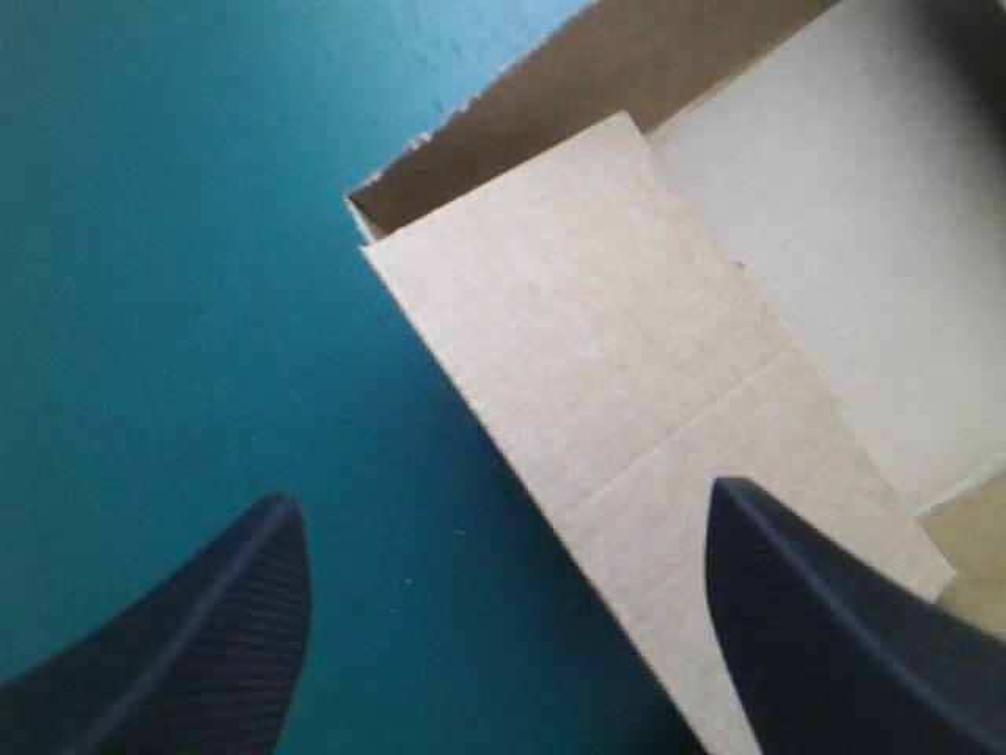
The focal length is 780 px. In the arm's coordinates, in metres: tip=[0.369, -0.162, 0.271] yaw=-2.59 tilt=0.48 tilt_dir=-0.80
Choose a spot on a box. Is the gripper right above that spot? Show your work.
Box: at (697, 252)
Spot straight below the gripper: (541, 492)
Gap right in the picture ~ 0.048 m
Gap up in the picture ~ 0.069 m
Picture right, in the arm's axes = (cos(yaw), sin(yaw)) = (cos(-2.59), sin(-2.59)) = (-0.852, -0.524)
Picture up, in the arm's axes = (-sin(yaw), cos(yaw)) = (0.524, -0.852)
Move = gap right * picture right + gap up * picture up = 0.048 * (-0.852, -0.524) + 0.069 * (0.524, -0.852) = (-0.005, -0.084) m
Goal = tip + move = (0.369, -0.162) + (-0.005, -0.084) = (0.364, -0.246) m
Distance to move = sqrt((-0.005)**2 + (-0.084)**2) = 0.084 m
Lined up (within 0.02 m)? 0.084 >= 0.02, so no
